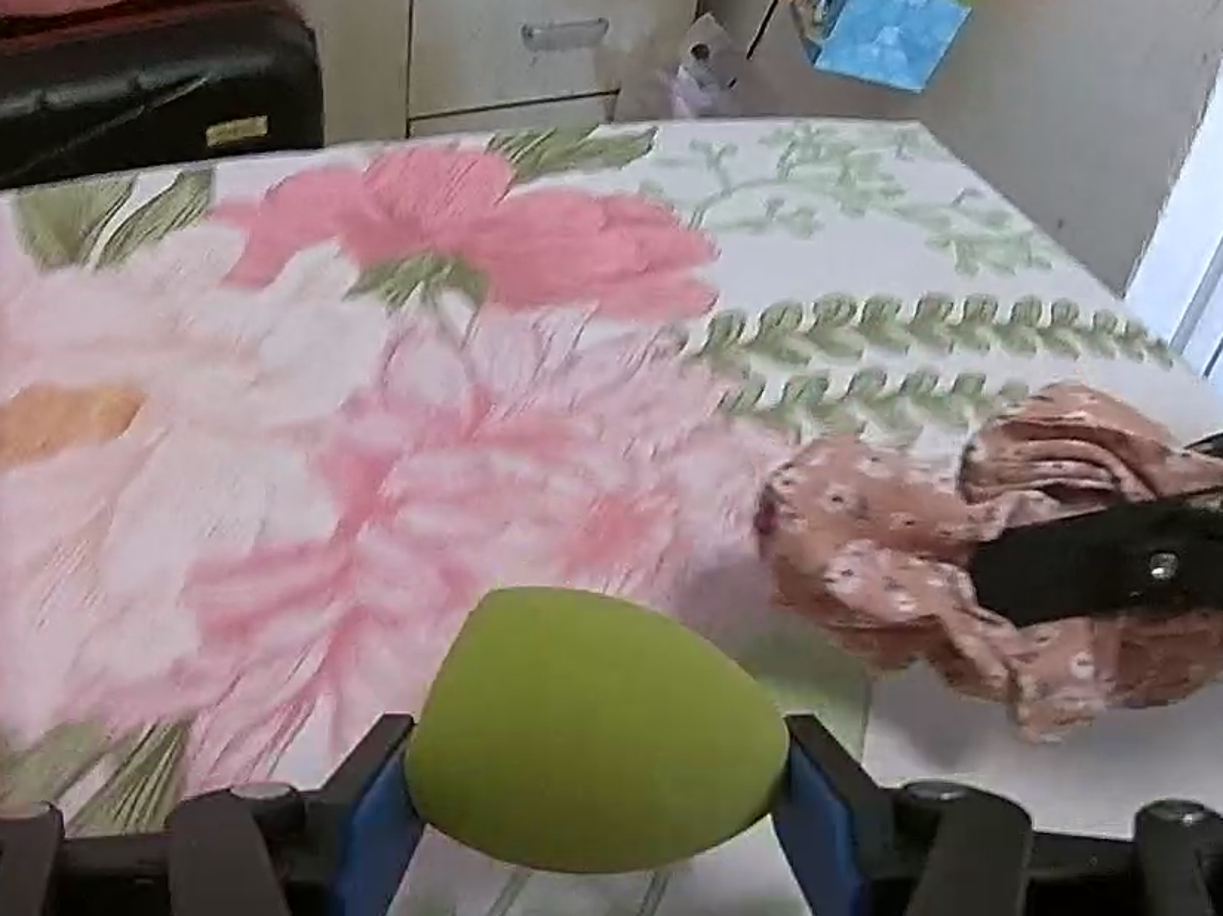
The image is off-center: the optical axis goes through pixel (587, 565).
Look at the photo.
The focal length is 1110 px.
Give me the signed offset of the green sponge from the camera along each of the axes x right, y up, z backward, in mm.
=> [0, -30, -132]
